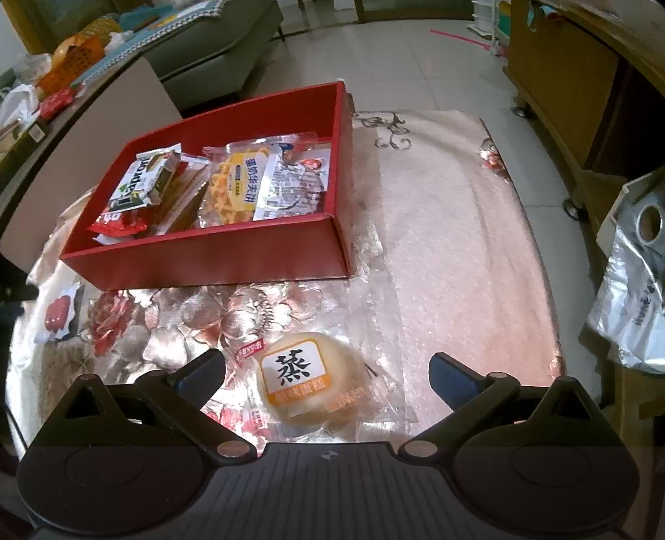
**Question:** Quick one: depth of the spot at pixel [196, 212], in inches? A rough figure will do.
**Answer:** 11

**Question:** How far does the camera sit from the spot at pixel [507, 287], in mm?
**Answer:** 206

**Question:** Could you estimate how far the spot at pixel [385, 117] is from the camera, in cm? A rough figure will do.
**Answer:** 34

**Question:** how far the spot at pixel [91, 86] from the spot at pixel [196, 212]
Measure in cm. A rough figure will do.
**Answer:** 59

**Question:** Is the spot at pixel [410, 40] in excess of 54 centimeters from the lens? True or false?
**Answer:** True

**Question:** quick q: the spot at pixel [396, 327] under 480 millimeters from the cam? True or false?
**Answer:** True

